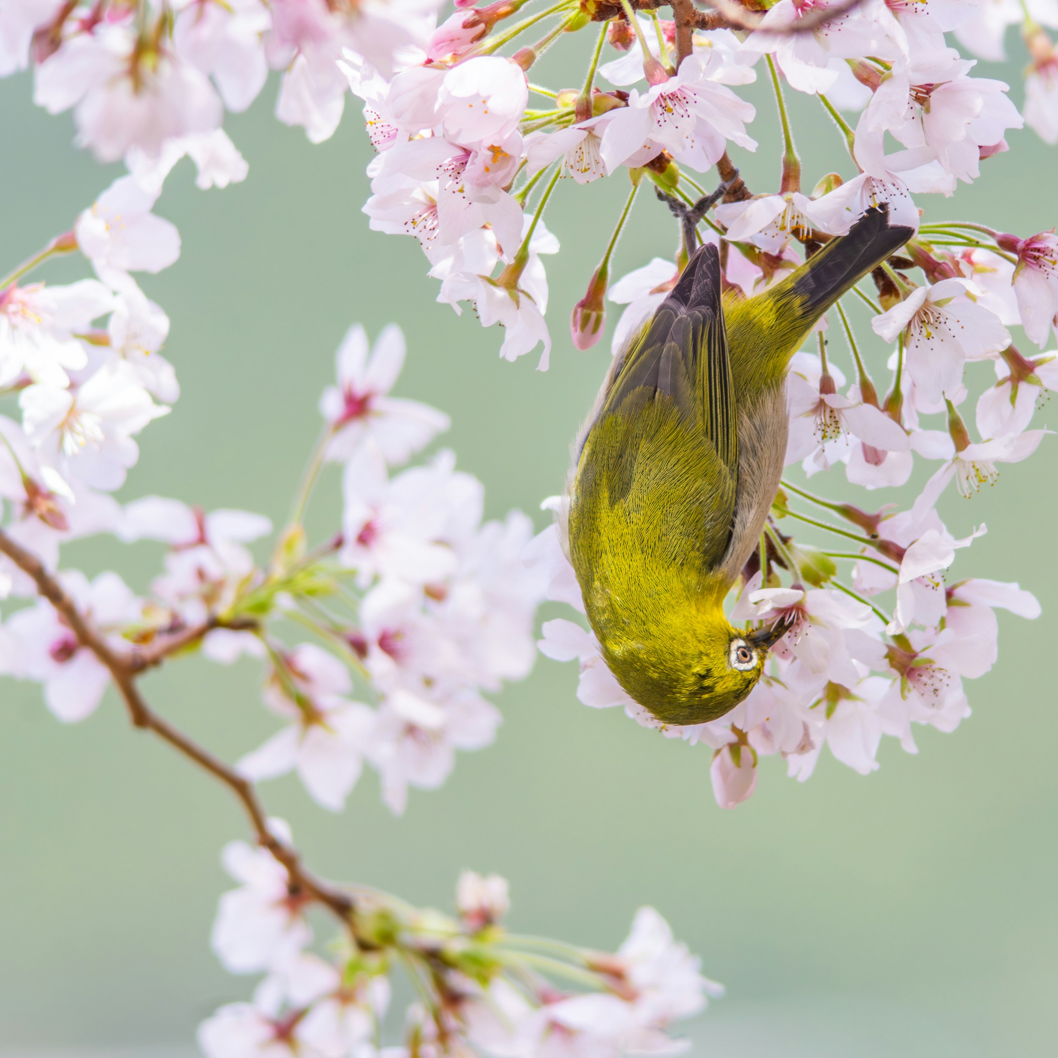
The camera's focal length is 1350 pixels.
the bird at (697, 472) distance from viewpoint ... 298 millimeters
the surface at (657, 612) camera distance ... 284 millimeters
the surface at (459, 139)-the surface at (704, 510) closer to camera ... the surface at (459, 139)
the surface at (728, 416) distance from lens ... 304 millimeters
the surface at (728, 416) / the bird at (697, 472) distance ... 16 millimeters
